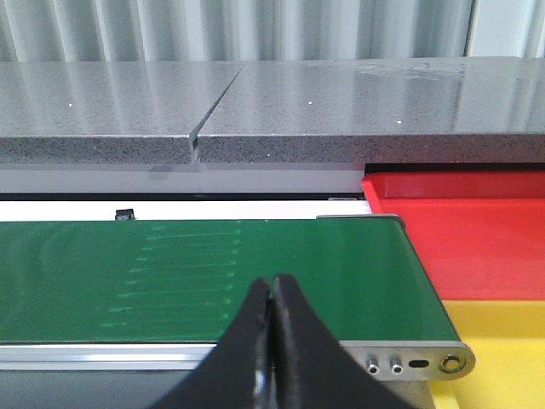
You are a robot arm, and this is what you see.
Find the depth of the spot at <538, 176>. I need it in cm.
It's about 53.2cm away.

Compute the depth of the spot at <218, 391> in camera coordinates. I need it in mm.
That's 65mm.

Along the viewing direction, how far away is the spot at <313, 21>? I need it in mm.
Depth: 1046mm.

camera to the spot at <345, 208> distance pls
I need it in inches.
About 21.5in.

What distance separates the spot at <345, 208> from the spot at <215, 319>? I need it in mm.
About 312mm, straight-line.

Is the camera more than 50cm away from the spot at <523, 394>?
no

